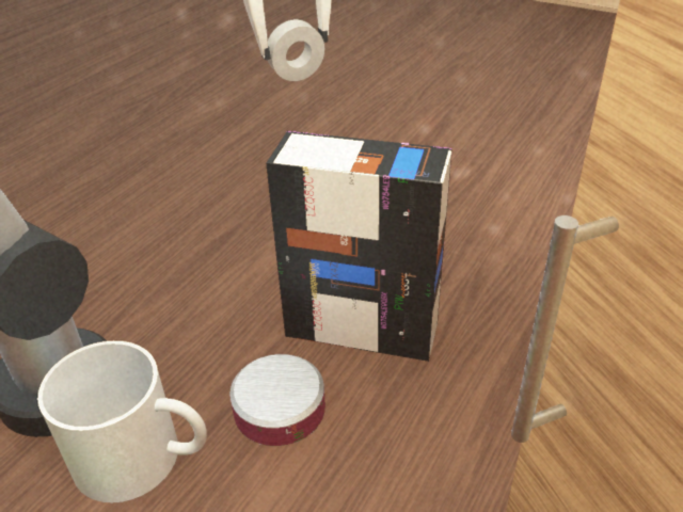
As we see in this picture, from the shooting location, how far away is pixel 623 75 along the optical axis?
0.31m

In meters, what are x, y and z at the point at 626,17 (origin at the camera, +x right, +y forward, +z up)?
(0.124, 0.300, 0.103)

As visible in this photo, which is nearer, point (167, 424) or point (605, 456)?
point (605, 456)

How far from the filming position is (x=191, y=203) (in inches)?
36.18

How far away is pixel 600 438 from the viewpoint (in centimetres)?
40.4

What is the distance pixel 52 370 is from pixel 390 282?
11.69 inches

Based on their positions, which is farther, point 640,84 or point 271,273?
point 271,273

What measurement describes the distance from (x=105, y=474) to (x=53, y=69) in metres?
0.95

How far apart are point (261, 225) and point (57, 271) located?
346 millimetres

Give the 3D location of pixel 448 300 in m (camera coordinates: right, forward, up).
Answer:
(0.117, 0.757, -0.049)

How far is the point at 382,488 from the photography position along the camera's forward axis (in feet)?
1.90

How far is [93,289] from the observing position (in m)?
0.79

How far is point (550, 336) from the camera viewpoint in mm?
370

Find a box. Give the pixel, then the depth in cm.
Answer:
(360, 240), 61.4 cm

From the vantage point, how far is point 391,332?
0.68 metres

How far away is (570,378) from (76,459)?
1.238ft

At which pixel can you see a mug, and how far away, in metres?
[122, 443], 0.535 metres

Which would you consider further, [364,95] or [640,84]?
[364,95]

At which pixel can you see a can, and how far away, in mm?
(278, 400), 610 mm

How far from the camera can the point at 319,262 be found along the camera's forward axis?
2.111 feet
